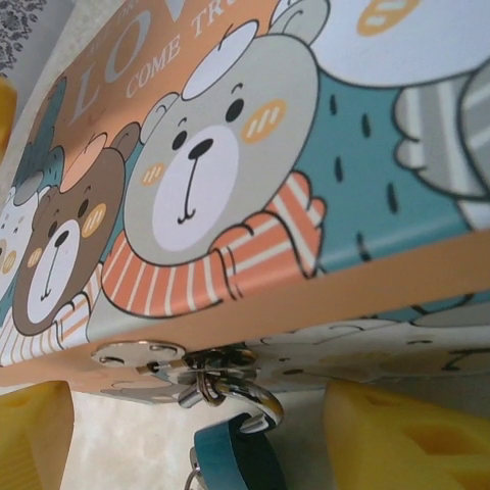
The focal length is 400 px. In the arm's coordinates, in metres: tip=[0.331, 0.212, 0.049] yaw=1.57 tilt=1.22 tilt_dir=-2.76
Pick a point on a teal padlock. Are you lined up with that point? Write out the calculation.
Teal padlock: pixel (231, 459)
Going straight down, the gripper lands at: (198, 400)
Error right in the picture ≈ -0.003 m
Error up in the picture ≈ -0.011 m
Picture right, in the arm's axes = (cos(yaw), sin(yaw)) = (cos(1.57), sin(1.57)) = (0.001, 1.000)
Picture up, in the arm's axes = (-sin(yaw), cos(yaw)) = (-1.000, 0.001)
Move = error right × picture right + error up × picture up = -0.003 × (0.001, 1.000) + (-0.011) × (-1.000, 0.001) = (0.011, -0.003) m
Goal = tip + move = (0.331, 0.212) + (0.011, -0.003) = (0.342, 0.209) m
Length of the move = √(0.011² + (-0.003)²) = 0.011 m
Lined up (within 0.02 m)? 0.011 < 0.02, so yes
